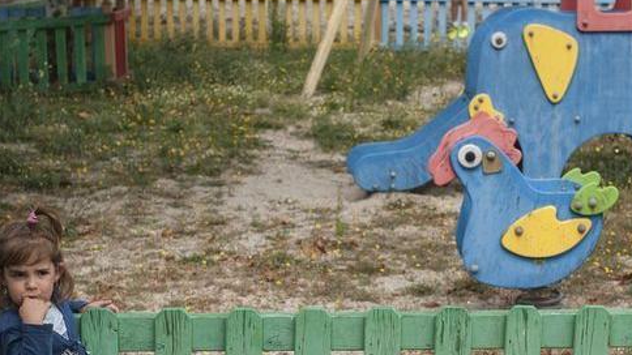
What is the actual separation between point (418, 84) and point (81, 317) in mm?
11744

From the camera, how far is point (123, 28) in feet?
52.4

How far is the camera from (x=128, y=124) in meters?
13.0

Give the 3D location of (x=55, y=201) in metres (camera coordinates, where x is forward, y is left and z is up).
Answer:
(10.02, 1.79, -0.17)

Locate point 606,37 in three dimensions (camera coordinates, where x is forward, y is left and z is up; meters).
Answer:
(10.35, -2.09, 1.01)

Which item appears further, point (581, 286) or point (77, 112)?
point (77, 112)

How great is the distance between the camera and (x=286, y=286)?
7.70 metres

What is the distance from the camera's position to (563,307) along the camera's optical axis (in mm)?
7354

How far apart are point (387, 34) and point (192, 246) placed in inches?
416

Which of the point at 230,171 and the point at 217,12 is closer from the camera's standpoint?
the point at 230,171

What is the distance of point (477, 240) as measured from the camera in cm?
698

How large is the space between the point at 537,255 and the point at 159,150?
17.9 ft

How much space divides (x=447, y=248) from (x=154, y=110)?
18.5ft

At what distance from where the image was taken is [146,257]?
27.6 feet

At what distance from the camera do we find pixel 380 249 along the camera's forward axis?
8.58 meters

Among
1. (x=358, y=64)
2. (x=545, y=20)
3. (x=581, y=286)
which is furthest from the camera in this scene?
(x=358, y=64)

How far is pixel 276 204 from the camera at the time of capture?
9.98m

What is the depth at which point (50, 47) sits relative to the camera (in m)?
15.7

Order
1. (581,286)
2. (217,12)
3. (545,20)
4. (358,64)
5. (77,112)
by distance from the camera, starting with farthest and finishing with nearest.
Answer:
1. (217,12)
2. (358,64)
3. (77,112)
4. (545,20)
5. (581,286)

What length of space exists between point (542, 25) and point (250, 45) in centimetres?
953

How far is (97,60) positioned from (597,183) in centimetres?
965

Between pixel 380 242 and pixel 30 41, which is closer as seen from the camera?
pixel 380 242

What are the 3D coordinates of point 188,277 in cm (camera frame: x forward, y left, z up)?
(793, 70, -55)
